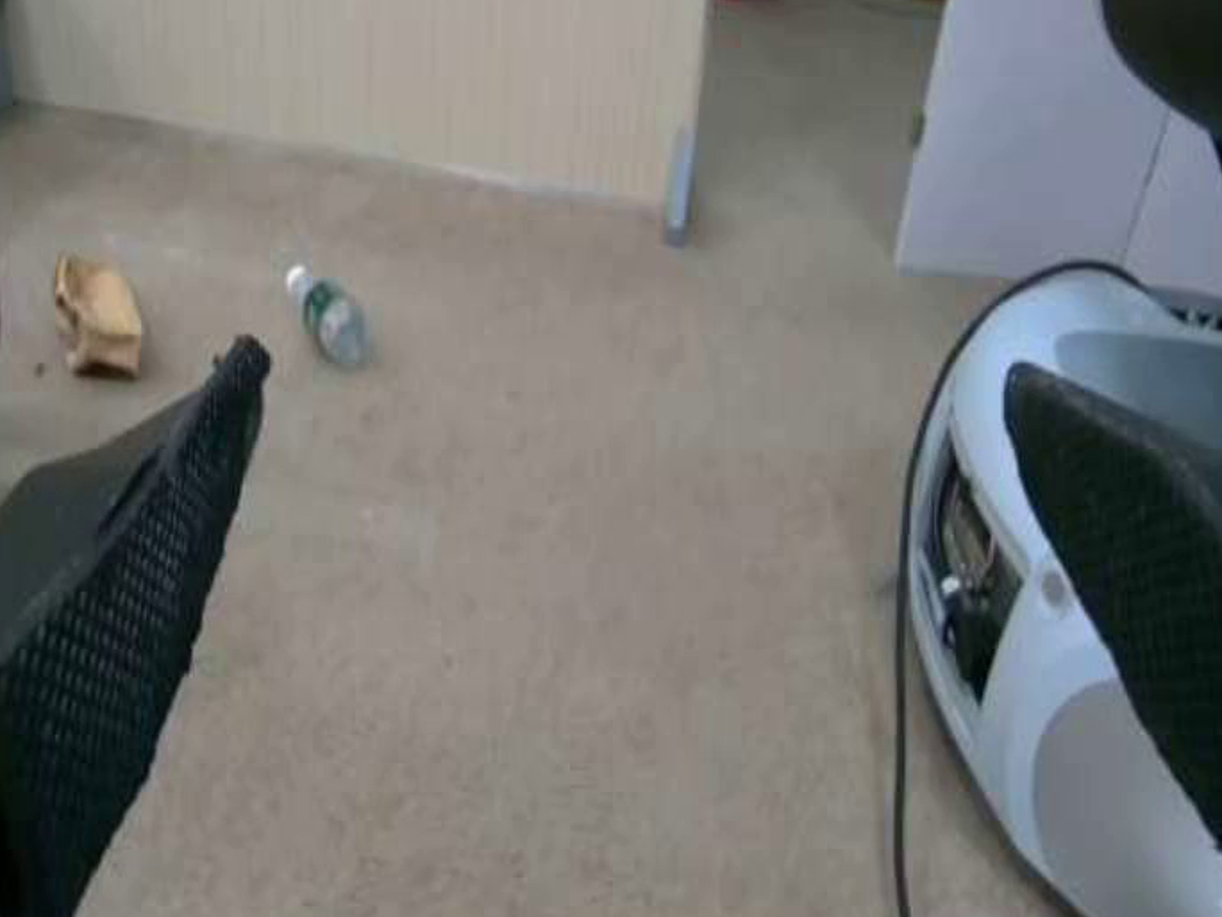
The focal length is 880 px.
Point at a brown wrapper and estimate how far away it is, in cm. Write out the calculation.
Pixel: (95, 311)
Edge pixels: (100, 263), (100, 374)
Span in the image = 374 − 263 = 111 px
Real span ≈ 12.9 cm
Distance from the camera = focal length × real span ÷ span in the image = 880 × 12.9 ÷ 111 = 102.3 cm
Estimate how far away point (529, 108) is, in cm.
152.9
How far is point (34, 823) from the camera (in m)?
0.072
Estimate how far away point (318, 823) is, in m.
0.604
